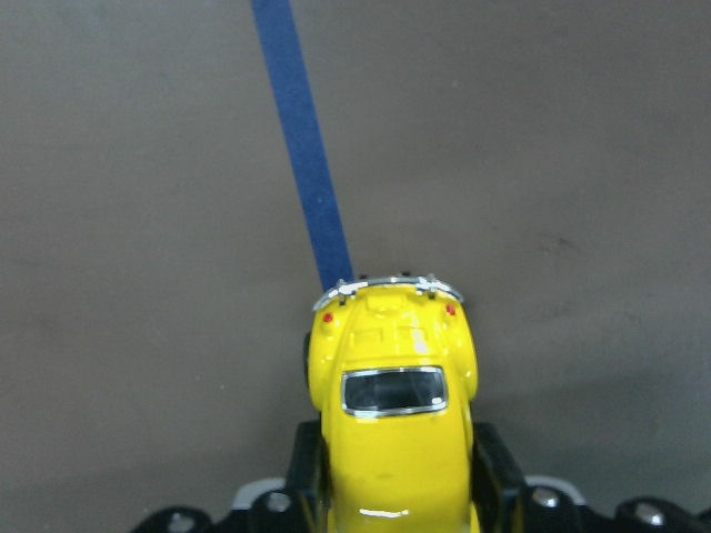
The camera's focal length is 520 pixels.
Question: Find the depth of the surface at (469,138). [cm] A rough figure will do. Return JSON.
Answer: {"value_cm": 14}

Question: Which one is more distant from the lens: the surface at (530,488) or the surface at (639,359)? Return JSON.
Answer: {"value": "surface at (639,359)"}

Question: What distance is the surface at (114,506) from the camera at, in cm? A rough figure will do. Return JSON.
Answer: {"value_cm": 18}

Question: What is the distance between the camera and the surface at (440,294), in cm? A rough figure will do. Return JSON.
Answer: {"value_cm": 14}

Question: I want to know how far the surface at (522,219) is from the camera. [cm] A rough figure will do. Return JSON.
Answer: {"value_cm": 15}

